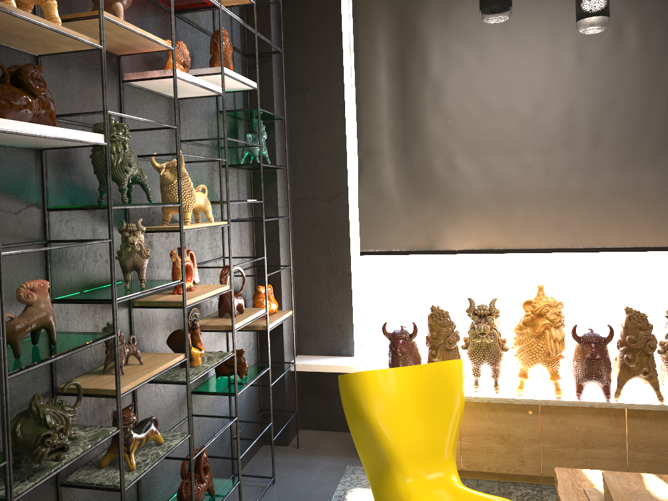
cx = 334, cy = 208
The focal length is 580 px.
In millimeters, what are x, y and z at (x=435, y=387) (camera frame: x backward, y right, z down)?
(-2851, 501, 885)

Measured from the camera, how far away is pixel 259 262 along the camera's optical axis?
4054mm

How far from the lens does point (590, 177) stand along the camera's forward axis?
380 centimetres

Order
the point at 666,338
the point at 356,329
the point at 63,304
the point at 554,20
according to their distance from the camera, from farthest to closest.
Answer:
1. the point at 356,329
2. the point at 554,20
3. the point at 666,338
4. the point at 63,304

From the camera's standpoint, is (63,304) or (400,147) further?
(400,147)

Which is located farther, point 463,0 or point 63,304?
point 463,0

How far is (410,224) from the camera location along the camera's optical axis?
4091mm

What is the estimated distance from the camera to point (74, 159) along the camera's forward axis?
2253 millimetres

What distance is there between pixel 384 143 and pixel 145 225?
195 cm

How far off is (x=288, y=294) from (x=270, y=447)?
3.50 ft

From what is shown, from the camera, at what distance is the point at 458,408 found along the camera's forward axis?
9.29 feet

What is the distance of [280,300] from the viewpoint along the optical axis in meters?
4.02

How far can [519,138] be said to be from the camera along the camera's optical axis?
390 centimetres

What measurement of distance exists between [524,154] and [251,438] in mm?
2651

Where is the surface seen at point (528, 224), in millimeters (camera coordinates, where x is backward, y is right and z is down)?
(-3899, 1316, 108)

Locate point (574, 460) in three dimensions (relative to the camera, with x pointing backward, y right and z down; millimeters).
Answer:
(-3294, 1372, 1436)

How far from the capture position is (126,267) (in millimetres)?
2243

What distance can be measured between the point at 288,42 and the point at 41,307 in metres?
2.94

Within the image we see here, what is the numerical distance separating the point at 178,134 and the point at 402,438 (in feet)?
5.75

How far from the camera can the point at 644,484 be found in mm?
2745

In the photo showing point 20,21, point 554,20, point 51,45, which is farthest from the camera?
point 554,20

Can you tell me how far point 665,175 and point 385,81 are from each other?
1.93 metres

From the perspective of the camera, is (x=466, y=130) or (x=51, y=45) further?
(x=466, y=130)
